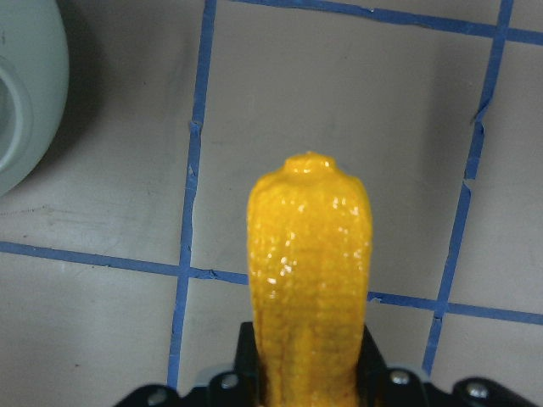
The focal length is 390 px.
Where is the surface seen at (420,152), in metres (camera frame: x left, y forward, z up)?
(-0.122, 0.332, 0.041)

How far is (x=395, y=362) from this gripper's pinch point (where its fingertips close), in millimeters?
249

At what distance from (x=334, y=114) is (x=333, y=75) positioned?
31 millimetres

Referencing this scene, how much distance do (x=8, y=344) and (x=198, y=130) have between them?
0.28m

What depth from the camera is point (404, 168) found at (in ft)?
1.10

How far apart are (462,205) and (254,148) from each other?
18.7 centimetres

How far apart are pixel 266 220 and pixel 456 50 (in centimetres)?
27.0

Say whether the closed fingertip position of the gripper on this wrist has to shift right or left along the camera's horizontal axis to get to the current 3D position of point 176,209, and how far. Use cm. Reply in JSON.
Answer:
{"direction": "left", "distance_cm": 9.9}

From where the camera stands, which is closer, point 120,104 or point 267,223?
point 267,223

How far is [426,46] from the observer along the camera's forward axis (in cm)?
31.7

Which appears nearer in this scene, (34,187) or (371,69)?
(371,69)

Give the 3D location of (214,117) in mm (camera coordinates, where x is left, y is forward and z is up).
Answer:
(53, 330, 70)

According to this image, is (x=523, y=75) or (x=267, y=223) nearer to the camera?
(x=267, y=223)

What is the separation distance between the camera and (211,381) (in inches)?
4.43

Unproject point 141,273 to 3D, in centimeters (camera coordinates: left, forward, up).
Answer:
(12.3, 35.6, -6.6)

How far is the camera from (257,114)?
1.078 ft

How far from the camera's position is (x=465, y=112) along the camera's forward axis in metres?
0.33

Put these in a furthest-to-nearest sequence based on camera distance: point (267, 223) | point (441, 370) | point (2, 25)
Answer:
point (441, 370), point (2, 25), point (267, 223)

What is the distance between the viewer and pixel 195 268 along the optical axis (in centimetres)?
35.5

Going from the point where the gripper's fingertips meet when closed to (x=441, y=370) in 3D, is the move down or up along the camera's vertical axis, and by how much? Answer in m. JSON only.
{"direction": "down", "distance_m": 0.100}

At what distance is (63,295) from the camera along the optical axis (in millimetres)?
361

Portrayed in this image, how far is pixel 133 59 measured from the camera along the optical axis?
32.3cm

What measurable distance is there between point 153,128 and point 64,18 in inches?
4.42

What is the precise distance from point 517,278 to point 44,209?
42.7cm

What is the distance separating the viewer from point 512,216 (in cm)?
34.1

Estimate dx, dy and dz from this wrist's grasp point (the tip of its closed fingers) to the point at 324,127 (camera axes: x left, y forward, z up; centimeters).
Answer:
(-2.9, 16.9, 12.2)

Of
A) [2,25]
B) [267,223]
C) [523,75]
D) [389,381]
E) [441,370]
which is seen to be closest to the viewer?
[389,381]
